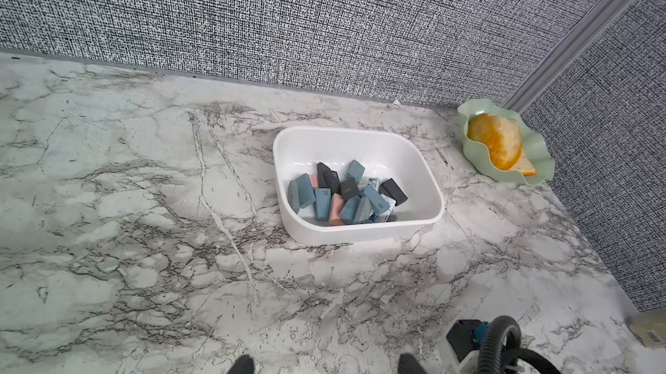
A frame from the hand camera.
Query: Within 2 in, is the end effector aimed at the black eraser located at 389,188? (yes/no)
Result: No.
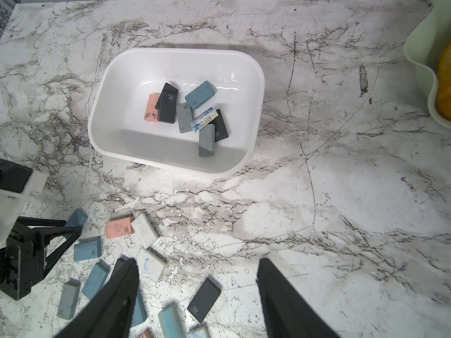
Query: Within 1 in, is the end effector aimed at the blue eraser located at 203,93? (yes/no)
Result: No.
